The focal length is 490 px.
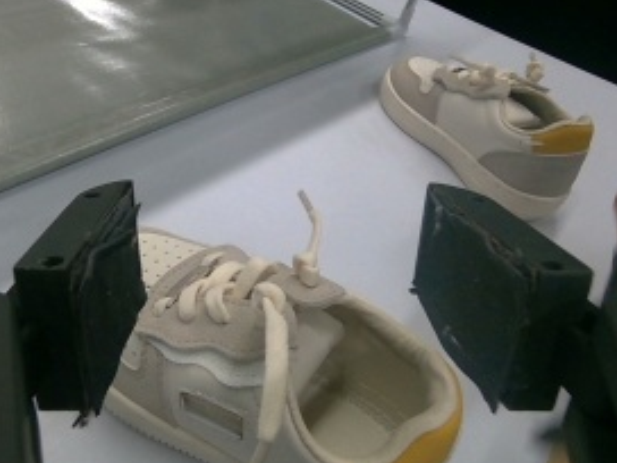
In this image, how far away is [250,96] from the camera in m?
0.358

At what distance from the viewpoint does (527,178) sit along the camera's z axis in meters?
0.313

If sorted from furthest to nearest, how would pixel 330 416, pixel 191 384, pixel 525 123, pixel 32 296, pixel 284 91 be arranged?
pixel 284 91 → pixel 525 123 → pixel 330 416 → pixel 191 384 → pixel 32 296

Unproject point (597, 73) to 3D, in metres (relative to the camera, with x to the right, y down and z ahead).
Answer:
(0.353, -0.195, 0.648)

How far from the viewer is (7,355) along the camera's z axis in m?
0.058

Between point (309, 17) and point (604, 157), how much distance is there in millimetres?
285

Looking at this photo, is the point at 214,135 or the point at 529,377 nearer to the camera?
the point at 529,377

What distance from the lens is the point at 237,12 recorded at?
449mm

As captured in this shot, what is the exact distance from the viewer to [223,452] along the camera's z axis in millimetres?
156

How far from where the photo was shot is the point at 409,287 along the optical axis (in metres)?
0.269

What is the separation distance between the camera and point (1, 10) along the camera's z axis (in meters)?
0.351

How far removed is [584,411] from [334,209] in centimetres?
22.5

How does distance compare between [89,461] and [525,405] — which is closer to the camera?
[525,405]

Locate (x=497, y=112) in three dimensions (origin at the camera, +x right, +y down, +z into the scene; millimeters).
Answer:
(114, -73, 314)

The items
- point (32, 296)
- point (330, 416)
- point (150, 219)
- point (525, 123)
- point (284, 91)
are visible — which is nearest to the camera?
point (32, 296)

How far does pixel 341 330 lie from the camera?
0.165 meters

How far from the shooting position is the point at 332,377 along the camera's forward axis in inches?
6.72

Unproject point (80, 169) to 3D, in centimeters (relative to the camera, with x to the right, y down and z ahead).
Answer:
(-12.8, -3.5, 26.2)

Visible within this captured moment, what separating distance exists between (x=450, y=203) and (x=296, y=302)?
0.067 meters

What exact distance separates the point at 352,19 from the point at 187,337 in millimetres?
436

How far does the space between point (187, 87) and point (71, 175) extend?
120 mm

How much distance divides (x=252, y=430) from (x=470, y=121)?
25.4cm

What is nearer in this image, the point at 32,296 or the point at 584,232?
the point at 32,296
